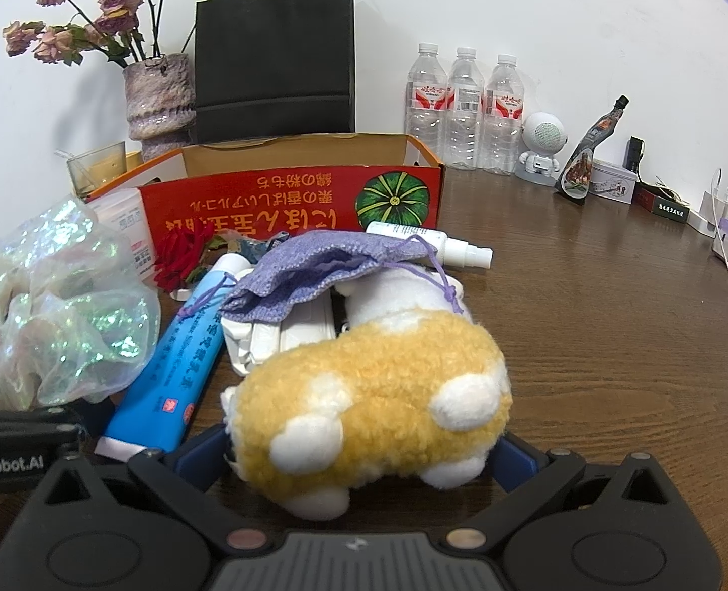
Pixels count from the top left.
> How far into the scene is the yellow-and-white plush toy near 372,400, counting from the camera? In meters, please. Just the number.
0.110
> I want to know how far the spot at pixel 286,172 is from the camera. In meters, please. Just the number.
0.277
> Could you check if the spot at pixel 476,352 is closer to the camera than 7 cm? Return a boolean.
False
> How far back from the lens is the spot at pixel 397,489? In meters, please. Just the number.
0.131
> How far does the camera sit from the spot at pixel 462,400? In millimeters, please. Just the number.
101
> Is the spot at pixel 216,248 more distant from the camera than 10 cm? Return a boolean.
True
